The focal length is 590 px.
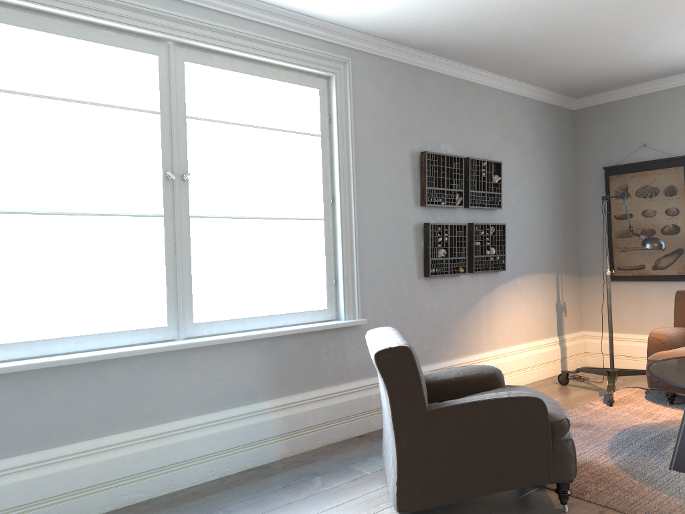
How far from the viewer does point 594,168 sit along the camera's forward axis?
19.8ft

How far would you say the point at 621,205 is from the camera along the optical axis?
228 inches

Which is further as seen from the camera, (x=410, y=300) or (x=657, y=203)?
(x=657, y=203)

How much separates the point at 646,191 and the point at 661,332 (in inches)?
65.4

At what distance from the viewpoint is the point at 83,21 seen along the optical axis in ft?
9.76

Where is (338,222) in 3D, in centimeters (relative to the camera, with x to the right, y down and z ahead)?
(-2, -21, 399)

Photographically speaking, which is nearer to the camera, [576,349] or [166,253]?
[166,253]

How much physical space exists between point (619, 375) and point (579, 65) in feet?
8.47

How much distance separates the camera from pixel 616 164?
19.0 feet

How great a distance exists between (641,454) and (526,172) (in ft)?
9.49

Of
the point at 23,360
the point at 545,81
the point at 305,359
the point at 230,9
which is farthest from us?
the point at 545,81

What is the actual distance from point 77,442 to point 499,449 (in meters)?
1.98

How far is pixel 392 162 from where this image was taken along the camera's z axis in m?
4.35

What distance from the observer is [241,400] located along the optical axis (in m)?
3.45

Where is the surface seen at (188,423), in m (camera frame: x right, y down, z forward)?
(-0.83, 0.92, 3.21)

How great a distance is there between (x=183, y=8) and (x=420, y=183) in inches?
83.0

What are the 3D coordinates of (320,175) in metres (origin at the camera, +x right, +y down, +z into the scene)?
(-0.15, -0.52, 3.97)

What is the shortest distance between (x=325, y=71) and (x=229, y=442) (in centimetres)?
241

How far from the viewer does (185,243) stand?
3.29m

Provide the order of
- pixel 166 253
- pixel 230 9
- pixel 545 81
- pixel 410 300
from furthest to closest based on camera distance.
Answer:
1. pixel 545 81
2. pixel 410 300
3. pixel 230 9
4. pixel 166 253

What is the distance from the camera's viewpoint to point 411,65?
178 inches

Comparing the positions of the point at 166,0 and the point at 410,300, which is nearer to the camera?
the point at 166,0

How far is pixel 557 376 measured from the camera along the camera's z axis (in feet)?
18.5
